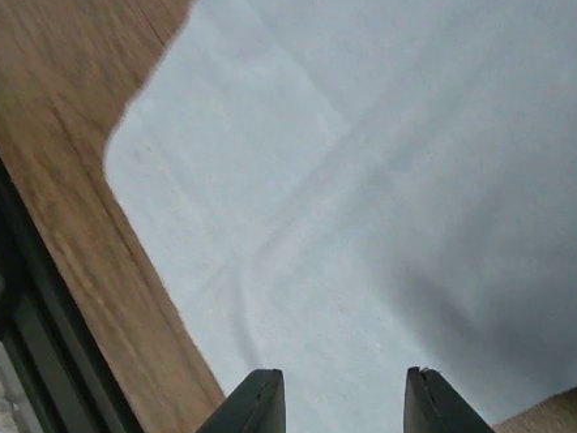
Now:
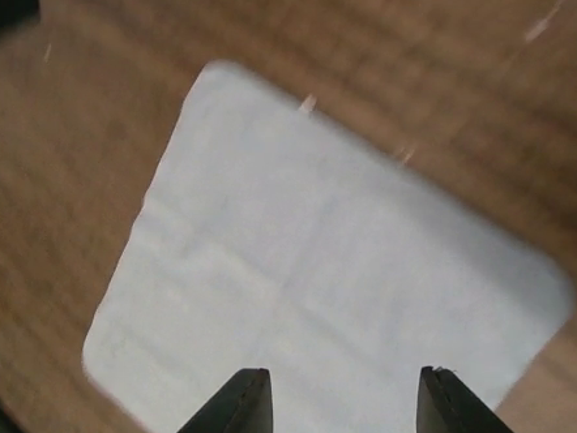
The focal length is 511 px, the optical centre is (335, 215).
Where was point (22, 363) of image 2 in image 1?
[127, 308]
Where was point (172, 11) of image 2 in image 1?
out of view
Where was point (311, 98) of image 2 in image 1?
out of view
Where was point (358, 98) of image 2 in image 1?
out of view
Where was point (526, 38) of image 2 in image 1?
out of view
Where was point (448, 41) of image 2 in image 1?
out of view
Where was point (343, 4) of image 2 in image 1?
out of view
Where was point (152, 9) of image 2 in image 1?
out of view
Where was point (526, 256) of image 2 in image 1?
out of view
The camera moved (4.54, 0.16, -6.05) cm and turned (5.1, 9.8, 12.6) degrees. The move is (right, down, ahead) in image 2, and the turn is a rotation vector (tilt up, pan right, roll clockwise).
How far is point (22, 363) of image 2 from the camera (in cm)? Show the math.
Match in image 1: (127, 308)
Lens distortion: small
Without the rotation = (127, 308) rotated by (-5.1, -9.8, -12.6) degrees = (45, 425)
Shift in y = 425 - 363 = 62 px
Pixels from centre = 425 - 215 = 210 px
Depth = (focal length * move down - pixels from centre * move ahead) / shift = (511 * 0.16 - 210 * (-6.05)) / 62 = (81.76 - (-1270.5)) / 62 = 1352.26 / 62 = 21.8 cm
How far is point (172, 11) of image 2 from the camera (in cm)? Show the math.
Match in image 1: out of view, so can't triangulate
Depth by eye ~ 16.9 cm
